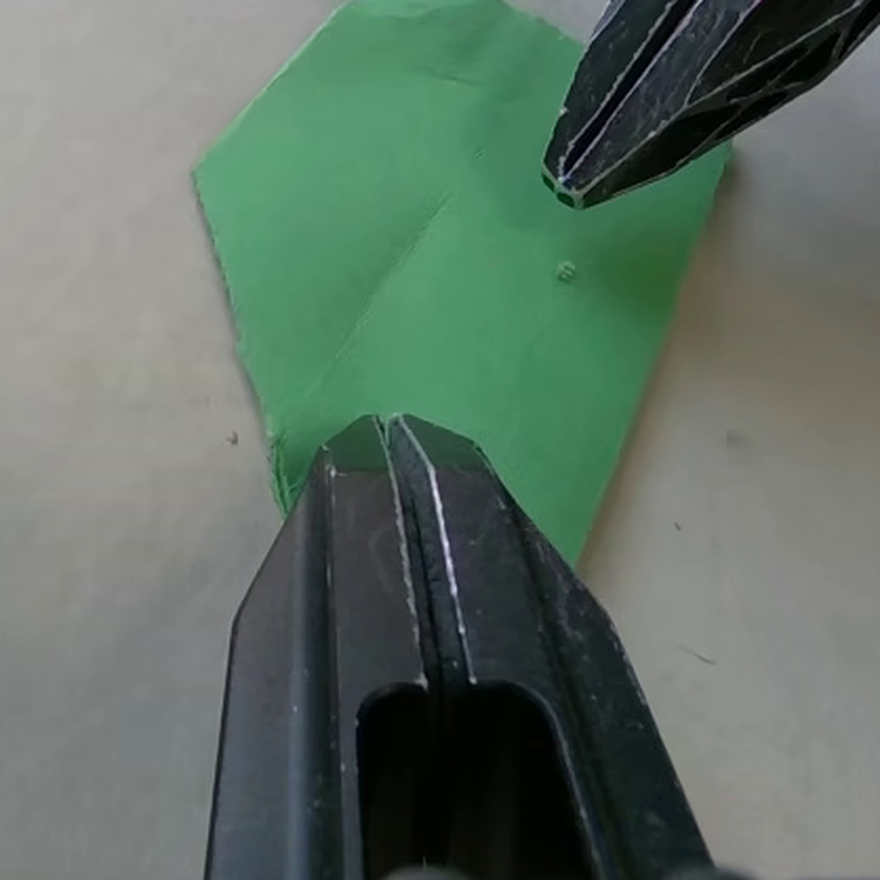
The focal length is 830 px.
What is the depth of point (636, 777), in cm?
5.5
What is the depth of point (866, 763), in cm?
9.3
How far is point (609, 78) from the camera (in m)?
0.108
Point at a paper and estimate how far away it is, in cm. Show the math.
Location: (409, 274)
Opposite edges: (196, 182), (659, 346)
Apparent size = √((659 − 196)² + (346 − 182)²) = 491 px
Real size ≈ 7.1 cm
Distance from the camera = focal length × real size ÷ apparent size = 830 × 7.1 ÷ 491 = 12.0 cm
